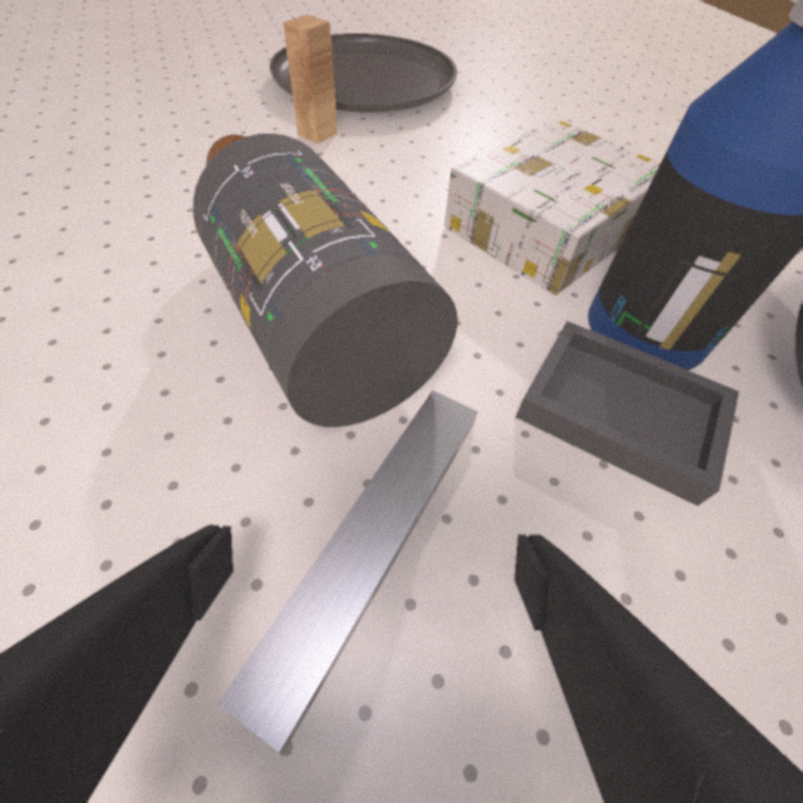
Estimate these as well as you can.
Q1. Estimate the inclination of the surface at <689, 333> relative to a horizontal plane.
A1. about 90°

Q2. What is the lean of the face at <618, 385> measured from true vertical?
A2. about 90°

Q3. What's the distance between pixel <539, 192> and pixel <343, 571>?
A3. about 20 centimeters

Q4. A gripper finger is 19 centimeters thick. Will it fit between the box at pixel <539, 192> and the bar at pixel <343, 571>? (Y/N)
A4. N

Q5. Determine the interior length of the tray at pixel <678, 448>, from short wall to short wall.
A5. about 6 centimeters

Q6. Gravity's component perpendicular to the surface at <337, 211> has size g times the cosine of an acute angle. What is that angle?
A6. about 12°

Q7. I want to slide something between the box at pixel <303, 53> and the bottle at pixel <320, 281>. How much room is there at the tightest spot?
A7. about 9 centimeters

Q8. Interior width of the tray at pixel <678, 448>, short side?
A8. about 4 centimeters

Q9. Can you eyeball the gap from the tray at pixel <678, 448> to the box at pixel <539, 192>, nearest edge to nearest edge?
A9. about 3 centimeters

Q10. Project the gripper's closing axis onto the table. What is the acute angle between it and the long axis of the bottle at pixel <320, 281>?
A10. about 58°

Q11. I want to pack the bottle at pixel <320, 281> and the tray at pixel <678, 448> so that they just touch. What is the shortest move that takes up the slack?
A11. about 3 centimeters

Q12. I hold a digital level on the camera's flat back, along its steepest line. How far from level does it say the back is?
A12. about 36°

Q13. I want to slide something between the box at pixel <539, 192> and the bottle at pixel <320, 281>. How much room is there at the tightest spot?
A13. about 6 centimeters

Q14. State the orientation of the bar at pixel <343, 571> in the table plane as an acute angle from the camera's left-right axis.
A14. about 60°

